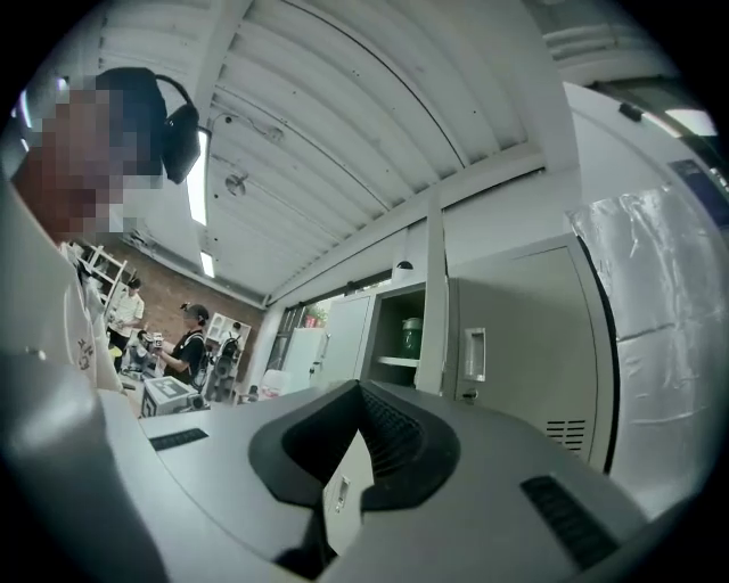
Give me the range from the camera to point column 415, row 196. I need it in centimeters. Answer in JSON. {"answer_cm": 127.9}
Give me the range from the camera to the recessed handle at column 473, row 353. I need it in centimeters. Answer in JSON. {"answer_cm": 30.0}
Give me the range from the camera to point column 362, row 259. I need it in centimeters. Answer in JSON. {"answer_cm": 180.1}
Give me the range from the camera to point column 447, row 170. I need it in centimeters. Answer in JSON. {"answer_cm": 102.8}
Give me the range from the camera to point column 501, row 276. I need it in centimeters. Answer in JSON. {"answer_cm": 31.4}
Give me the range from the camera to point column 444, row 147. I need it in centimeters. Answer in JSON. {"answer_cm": 88.3}
